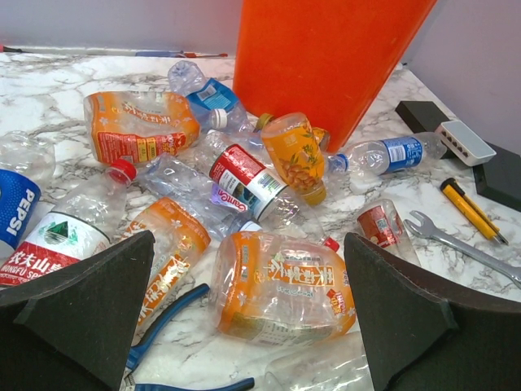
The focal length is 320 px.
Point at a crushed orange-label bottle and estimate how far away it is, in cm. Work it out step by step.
Pixel: (285, 285)
Edges: (282, 235), (282, 344)
Span in pixels = 344 - 235 = 109 px
Actual span ≈ 11.3 cm
Depth = focal length × actual span / span in pixels = 320 × 11.3 / 109 = 33.2 cm
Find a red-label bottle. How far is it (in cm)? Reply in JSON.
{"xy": [387, 229], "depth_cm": 41.9}
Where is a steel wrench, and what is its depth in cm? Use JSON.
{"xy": [456, 245], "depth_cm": 50.0}
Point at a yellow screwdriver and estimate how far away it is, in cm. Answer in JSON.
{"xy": [468, 208], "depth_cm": 54.8}
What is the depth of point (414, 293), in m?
0.081
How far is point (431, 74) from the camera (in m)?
0.865
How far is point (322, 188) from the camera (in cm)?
44.0
